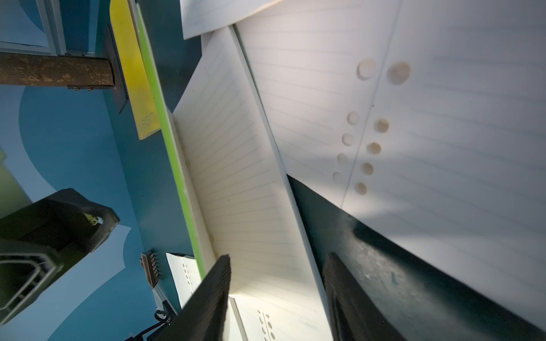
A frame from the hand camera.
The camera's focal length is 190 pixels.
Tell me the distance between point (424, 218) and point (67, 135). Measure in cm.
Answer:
roughly 87.3 centimetres
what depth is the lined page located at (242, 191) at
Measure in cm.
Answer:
roughly 15.9 centimetres
